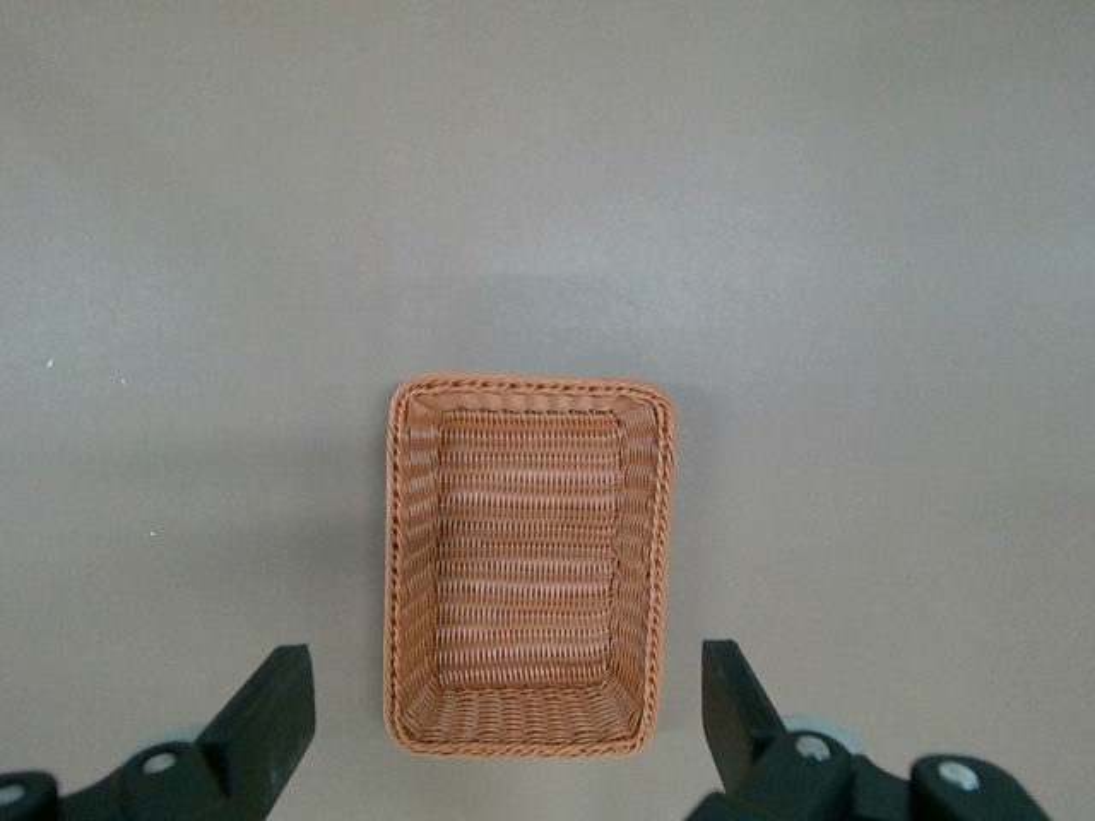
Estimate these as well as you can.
width (the basket): 9.5 inches.
the basket z distance from camera: 24.6 inches.
